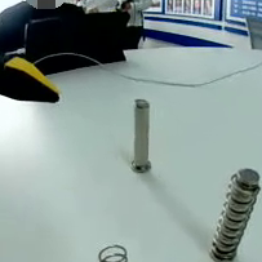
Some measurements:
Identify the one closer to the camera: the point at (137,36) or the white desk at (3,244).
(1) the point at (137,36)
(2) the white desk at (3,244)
2
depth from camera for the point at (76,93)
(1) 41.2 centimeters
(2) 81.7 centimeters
1
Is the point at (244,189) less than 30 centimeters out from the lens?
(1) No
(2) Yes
2
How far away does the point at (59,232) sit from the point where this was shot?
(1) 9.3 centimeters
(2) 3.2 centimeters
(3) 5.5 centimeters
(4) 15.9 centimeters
4
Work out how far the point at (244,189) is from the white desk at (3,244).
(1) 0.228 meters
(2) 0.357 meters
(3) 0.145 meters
3
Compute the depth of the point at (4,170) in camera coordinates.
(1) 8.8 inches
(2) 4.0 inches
1
